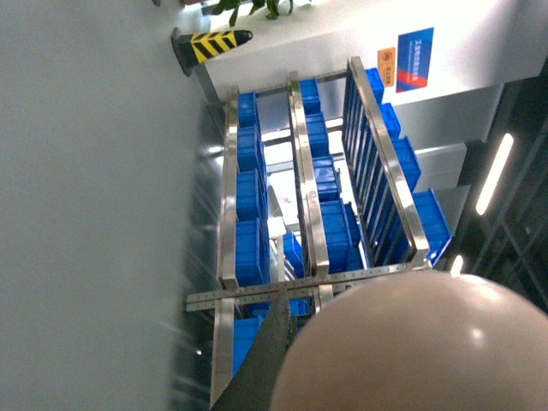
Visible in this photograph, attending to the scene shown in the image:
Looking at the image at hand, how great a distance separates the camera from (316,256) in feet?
6.159

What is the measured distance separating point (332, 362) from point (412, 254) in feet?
6.161

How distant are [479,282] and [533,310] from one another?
0.012 meters

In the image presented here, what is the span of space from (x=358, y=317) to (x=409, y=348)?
14mm

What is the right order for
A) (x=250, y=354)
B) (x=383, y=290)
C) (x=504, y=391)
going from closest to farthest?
1. (x=504, y=391)
2. (x=383, y=290)
3. (x=250, y=354)

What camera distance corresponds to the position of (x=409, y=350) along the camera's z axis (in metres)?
0.071

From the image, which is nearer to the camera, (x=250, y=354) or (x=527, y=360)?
(x=527, y=360)

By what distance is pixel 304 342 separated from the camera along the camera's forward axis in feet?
0.282

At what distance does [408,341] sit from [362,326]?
0.010 m

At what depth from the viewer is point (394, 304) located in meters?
0.080

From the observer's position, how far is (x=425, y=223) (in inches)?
74.67

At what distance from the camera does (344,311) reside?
8.4 centimetres

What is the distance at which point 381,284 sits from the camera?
88mm

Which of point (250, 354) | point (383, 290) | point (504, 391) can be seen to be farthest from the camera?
point (250, 354)

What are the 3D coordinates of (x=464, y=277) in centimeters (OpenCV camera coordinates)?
(4.4, 1.6, 8.3)

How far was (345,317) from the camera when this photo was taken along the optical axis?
82 mm

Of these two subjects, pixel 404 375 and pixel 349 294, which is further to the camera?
pixel 349 294

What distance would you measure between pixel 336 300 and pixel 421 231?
1845 mm

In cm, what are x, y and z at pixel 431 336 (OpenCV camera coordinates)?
(3.1, 2.6, 7.1)

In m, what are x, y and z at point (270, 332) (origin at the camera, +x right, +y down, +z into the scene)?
(-0.004, 0.035, 0.100)

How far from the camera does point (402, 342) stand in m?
0.072
